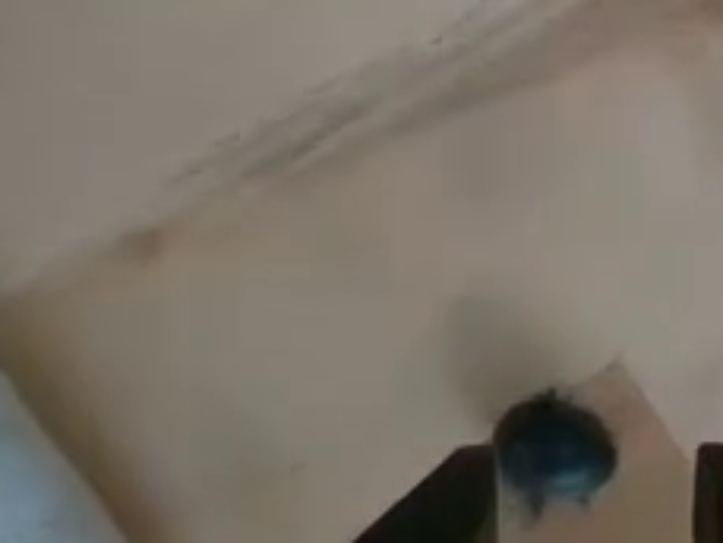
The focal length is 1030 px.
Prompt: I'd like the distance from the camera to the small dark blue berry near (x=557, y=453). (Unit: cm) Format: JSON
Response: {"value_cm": 12.4}

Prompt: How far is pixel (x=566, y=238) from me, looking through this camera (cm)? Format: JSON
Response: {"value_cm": 13.6}

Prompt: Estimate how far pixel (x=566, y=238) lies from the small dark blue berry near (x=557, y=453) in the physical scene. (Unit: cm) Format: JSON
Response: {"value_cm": 3.0}

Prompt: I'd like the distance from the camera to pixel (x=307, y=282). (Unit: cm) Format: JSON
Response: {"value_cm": 13.6}

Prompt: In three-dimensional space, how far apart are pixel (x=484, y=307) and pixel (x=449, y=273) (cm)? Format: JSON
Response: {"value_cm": 0.7}

